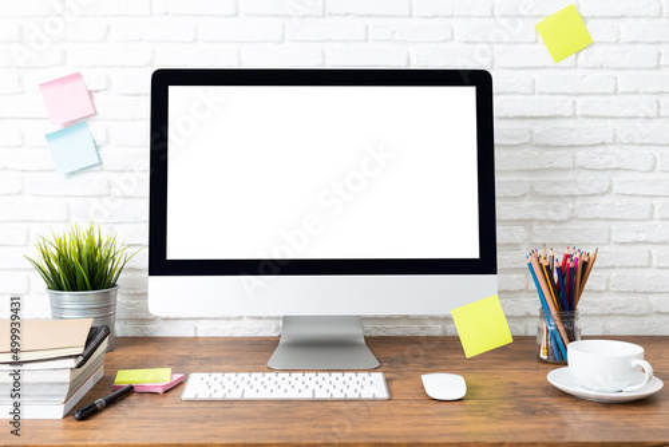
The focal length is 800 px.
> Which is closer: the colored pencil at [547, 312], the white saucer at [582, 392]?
the white saucer
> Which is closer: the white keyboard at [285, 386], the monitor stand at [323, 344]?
the white keyboard
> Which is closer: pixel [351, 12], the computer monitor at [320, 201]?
the computer monitor at [320, 201]
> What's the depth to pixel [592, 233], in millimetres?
1411 mm
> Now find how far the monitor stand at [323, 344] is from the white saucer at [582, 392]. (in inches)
15.8 in
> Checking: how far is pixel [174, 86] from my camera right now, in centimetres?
119.2 cm
